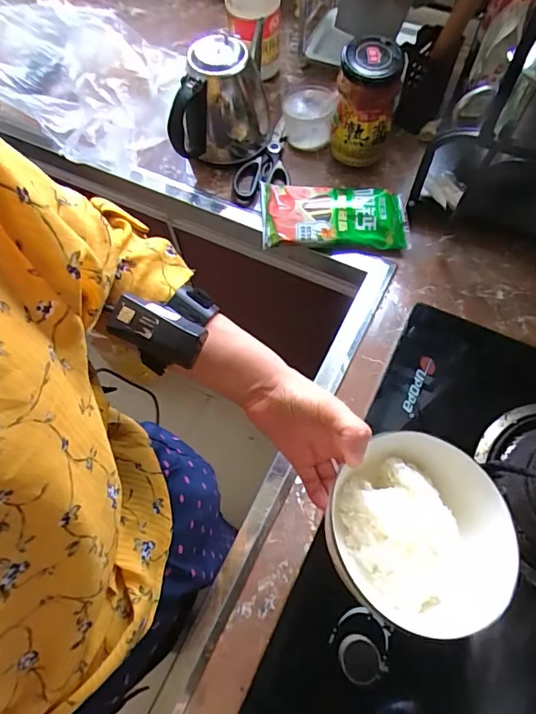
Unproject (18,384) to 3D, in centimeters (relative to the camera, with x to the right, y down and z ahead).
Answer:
(-11.5, 1.3, 21.1)

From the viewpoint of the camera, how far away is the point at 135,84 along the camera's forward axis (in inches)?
26.53

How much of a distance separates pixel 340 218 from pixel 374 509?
1.444 feet

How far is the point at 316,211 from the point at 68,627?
0.564 meters

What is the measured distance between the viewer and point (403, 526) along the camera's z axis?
1.109ft

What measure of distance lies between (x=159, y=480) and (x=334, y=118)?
22.05 inches

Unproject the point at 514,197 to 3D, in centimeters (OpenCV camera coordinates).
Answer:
(32.7, -21.1, 60.8)

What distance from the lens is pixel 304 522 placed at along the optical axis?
0.519 m

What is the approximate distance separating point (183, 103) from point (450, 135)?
1.189ft

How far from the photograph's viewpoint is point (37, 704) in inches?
11.65

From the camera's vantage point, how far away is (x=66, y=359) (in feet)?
0.867

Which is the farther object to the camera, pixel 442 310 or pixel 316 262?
pixel 316 262

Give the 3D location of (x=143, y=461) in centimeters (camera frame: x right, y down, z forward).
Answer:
(-11.6, 9.8, 42.7)

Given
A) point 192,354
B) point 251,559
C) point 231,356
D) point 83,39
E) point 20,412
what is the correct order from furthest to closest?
point 83,39, point 251,559, point 231,356, point 192,354, point 20,412

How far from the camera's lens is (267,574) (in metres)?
0.498

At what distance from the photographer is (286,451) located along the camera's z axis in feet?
1.334

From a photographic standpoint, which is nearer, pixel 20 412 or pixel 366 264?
pixel 20 412

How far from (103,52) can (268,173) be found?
11.87 inches

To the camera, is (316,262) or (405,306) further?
(316,262)

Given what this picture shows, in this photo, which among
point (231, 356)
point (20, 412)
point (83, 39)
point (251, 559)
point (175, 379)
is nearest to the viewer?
point (20, 412)

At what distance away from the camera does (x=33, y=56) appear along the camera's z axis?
706 millimetres

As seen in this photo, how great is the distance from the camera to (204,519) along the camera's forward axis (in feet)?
1.678

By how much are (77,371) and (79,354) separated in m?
0.011
